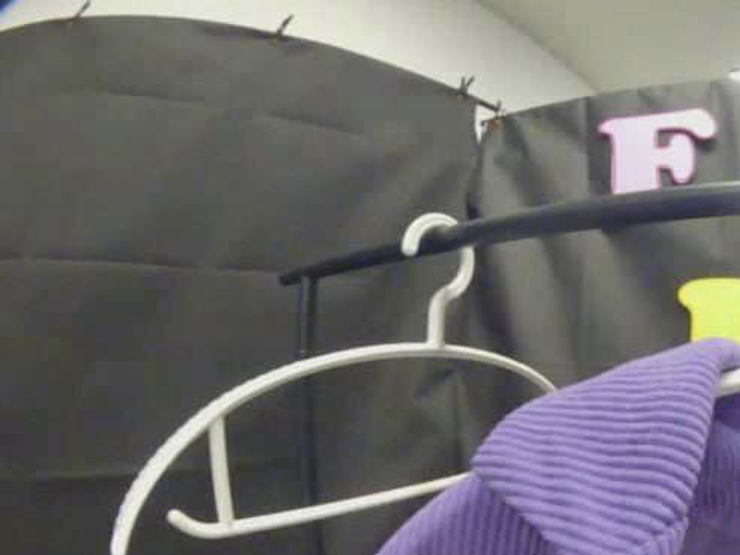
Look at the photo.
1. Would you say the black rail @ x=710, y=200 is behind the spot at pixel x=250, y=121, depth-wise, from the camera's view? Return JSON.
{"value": false}
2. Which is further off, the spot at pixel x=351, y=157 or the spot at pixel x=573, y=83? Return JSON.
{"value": "spot at pixel x=573, y=83"}
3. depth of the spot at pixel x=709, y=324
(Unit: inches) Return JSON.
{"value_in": 28.3}
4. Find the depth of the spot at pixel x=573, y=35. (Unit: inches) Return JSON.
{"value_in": 95.0}
